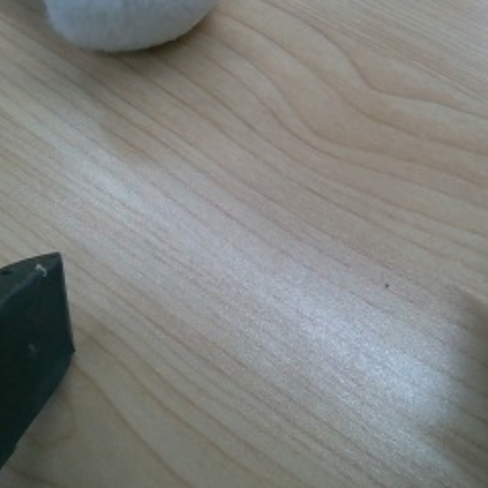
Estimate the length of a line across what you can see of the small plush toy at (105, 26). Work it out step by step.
True size ≈ 3.9 cm
Edge pixels: (53, 26), (194, 26)
Size in pixels = 194 − 53 = 141 px
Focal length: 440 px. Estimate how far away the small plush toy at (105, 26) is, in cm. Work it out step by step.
Depth = focal length × true size ÷ size in pixels = 440 × 3.9 ÷ 141 = 12.2 cm
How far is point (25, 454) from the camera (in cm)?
8.9
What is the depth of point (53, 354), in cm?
7.8
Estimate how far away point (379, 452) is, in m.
0.089
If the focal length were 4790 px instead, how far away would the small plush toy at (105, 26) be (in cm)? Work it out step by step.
Depth = focal length × true size ÷ size in pixels = 4790 × 3.9 ÷ 141 = 132.5 cm
